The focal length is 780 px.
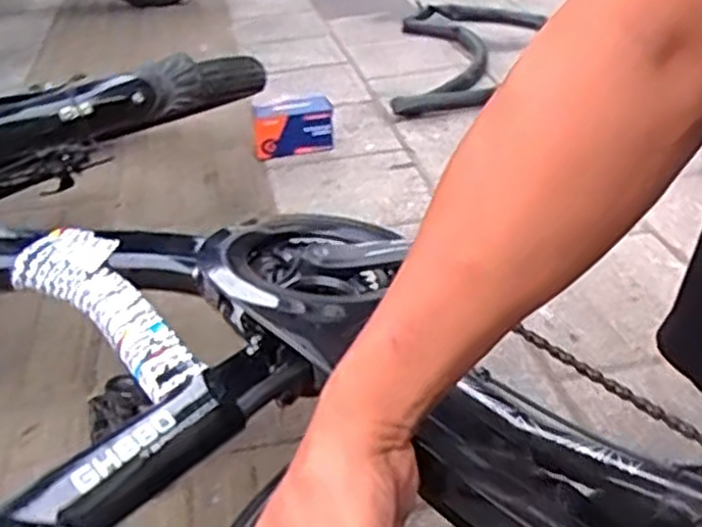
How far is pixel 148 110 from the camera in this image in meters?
0.881

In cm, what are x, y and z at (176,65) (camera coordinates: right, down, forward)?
(-19.8, -22.4, 87.7)

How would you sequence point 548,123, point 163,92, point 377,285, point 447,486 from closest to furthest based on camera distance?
point 548,123 < point 447,486 < point 377,285 < point 163,92

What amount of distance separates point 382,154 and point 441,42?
56.5 cm

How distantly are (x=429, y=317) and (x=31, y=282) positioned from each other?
45.7 centimetres

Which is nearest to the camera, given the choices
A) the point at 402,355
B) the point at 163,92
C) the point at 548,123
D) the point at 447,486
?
the point at 548,123

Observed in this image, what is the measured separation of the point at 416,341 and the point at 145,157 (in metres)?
1.071

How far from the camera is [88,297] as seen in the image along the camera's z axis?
2.245 feet

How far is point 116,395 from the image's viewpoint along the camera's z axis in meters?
0.713

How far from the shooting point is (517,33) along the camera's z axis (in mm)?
1753

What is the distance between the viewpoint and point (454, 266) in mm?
384

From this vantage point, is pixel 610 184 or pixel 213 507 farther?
pixel 213 507

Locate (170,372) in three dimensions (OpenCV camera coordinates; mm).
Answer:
(-138, 83, 594)

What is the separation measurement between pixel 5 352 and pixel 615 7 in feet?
2.780

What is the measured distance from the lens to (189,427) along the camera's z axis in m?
0.541

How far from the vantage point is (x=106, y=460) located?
0.502 meters

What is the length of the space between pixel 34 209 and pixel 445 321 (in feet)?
3.260

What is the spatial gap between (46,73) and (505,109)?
1745mm

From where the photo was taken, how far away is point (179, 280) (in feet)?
2.446

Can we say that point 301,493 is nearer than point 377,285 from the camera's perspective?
Yes

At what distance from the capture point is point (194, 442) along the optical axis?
0.538 m

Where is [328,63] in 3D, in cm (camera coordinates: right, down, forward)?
(-5.2, -45.2, 176.0)

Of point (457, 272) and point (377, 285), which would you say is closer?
point (457, 272)
